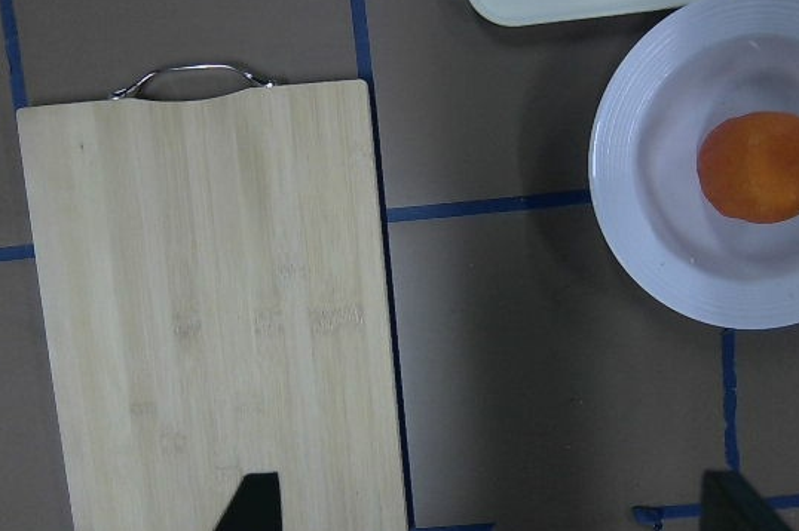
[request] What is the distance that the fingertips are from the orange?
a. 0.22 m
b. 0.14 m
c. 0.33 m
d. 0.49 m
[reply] c
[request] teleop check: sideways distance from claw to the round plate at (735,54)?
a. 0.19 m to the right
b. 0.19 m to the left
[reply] a
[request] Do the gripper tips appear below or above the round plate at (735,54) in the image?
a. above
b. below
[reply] b
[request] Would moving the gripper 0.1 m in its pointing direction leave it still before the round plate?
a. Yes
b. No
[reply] a
